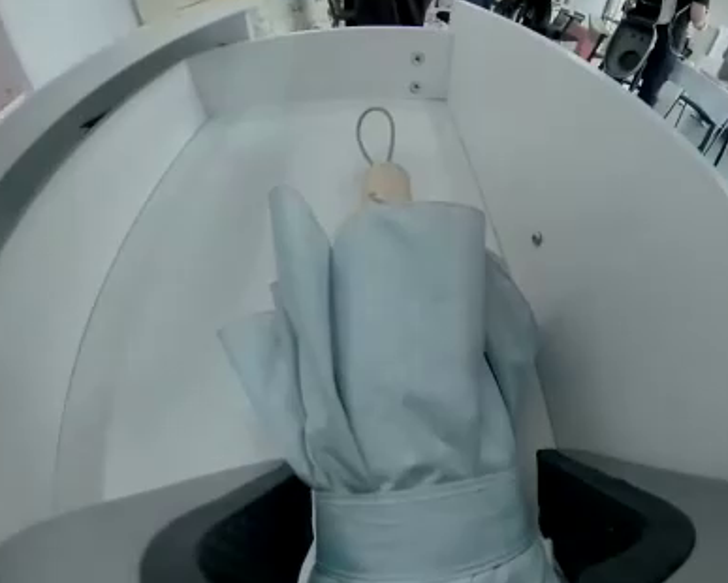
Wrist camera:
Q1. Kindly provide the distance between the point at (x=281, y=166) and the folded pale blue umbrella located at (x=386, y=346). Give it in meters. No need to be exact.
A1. 0.21

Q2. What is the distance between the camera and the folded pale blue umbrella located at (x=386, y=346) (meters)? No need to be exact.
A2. 0.08

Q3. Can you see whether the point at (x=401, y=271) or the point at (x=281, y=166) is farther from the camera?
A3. point at (x=281, y=166)

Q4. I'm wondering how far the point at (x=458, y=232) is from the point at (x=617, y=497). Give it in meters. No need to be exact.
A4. 0.09

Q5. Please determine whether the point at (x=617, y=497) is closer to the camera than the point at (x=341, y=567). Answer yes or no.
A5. Yes.

